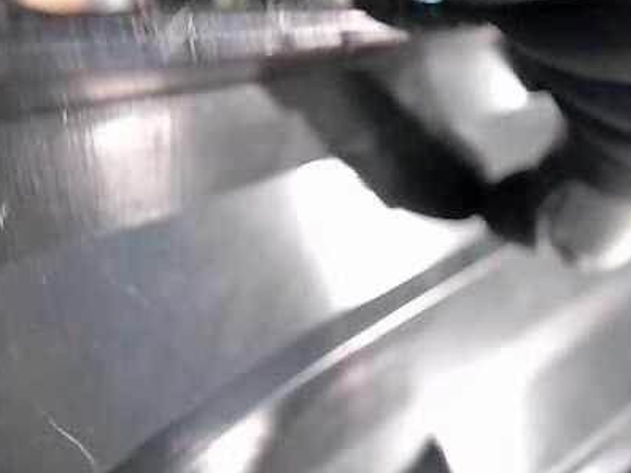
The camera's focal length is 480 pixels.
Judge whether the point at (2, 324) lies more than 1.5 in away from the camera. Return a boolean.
True
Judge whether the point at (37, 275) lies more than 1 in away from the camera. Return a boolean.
True
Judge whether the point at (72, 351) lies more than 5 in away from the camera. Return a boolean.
False
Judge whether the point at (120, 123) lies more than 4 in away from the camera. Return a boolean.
False
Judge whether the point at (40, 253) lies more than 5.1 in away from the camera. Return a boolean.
False
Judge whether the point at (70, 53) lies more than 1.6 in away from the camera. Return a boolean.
True
